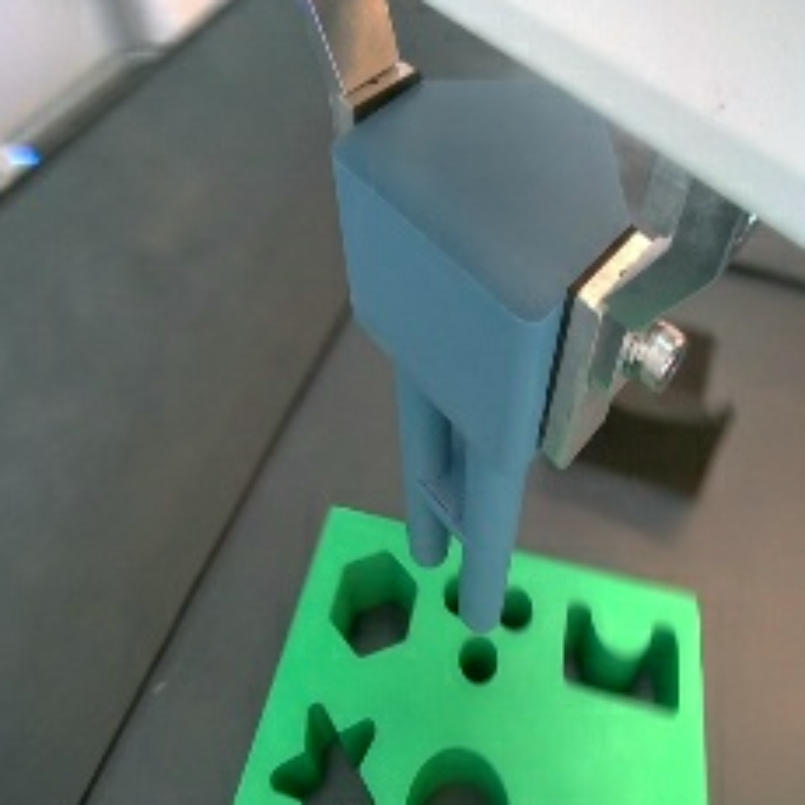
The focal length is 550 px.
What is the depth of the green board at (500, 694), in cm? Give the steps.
Physical size ≈ 23.4 cm
Endpoints: (271, 694), (701, 694)
Size in pixels = 701 - 271 = 430 px
Distance from the camera = focal length · physical size / size in pixels = 550 · 23.4 / 430 = 29.9 cm
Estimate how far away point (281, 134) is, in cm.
50.3
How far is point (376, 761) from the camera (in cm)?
28.3
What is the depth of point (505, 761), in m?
0.281
